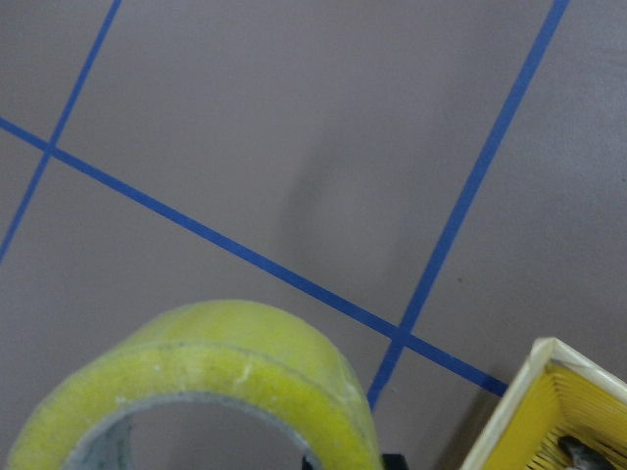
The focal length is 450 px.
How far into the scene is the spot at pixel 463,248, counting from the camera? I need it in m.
0.332
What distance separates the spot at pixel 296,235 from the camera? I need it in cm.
37.0
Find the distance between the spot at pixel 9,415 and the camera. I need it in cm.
42.4
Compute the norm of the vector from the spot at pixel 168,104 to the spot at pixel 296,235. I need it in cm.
18.1
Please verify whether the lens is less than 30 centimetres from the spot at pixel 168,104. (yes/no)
No.
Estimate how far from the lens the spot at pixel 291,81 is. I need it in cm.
39.1
